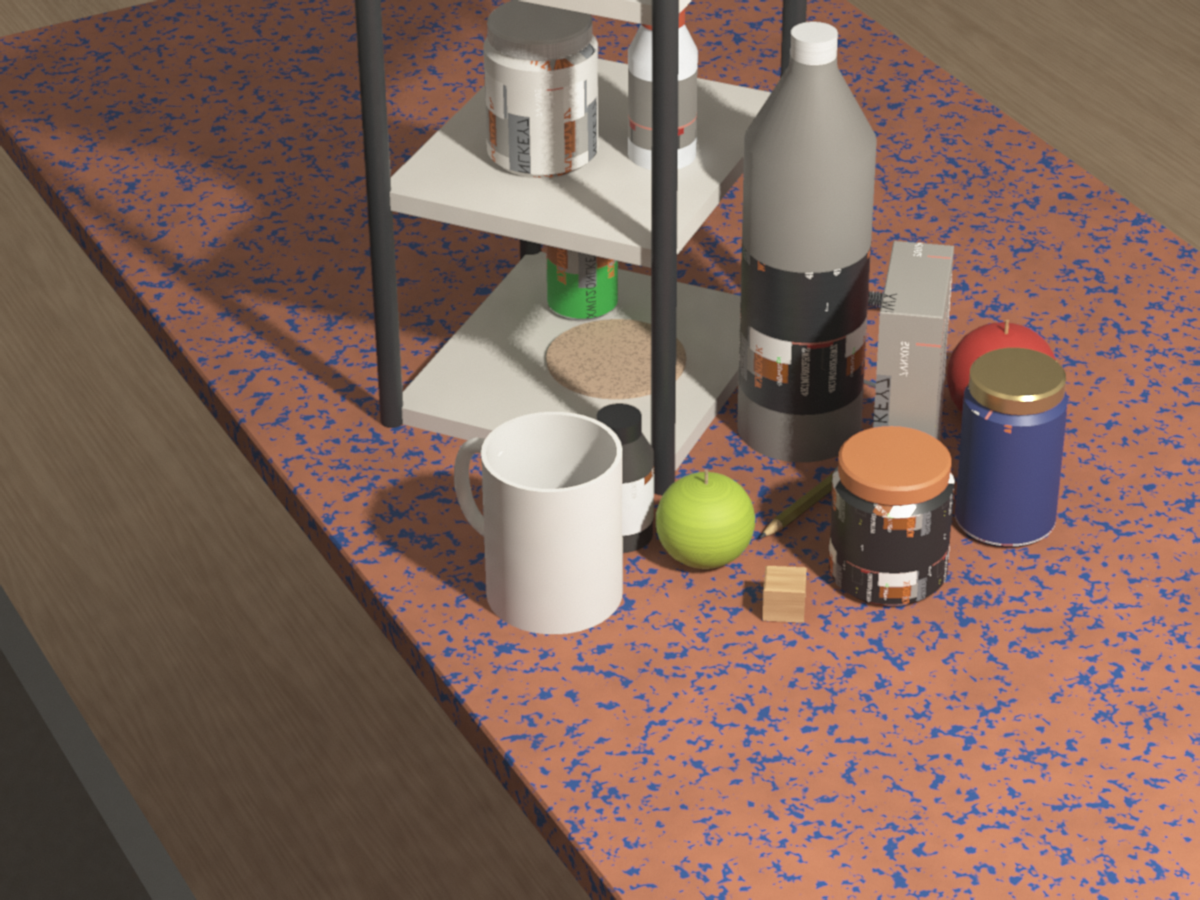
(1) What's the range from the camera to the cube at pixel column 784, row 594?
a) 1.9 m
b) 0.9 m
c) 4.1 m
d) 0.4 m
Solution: a
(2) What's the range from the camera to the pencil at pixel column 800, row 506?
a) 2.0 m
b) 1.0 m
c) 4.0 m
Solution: a
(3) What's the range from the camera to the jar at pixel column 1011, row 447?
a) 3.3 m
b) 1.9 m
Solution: b
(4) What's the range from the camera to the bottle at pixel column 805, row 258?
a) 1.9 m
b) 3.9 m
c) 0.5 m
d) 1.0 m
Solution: a
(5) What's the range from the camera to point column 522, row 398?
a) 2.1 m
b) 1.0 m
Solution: a
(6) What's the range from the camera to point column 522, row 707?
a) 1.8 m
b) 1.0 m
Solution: a
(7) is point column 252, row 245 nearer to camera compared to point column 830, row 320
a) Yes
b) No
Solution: b
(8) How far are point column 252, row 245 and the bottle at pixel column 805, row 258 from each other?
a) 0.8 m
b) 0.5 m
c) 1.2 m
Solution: b
